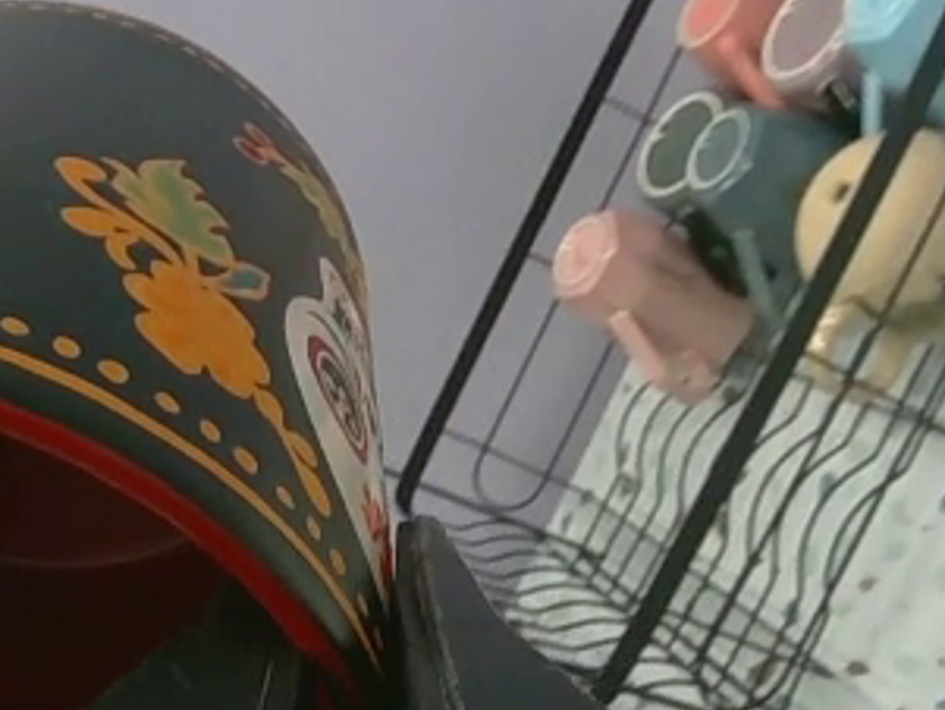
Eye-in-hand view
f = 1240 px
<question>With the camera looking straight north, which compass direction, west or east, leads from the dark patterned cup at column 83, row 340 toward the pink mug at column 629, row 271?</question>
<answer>east</answer>
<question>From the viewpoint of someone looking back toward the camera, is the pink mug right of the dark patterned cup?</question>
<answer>no</answer>
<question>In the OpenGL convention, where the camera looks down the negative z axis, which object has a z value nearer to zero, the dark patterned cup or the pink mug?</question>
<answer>the dark patterned cup</answer>
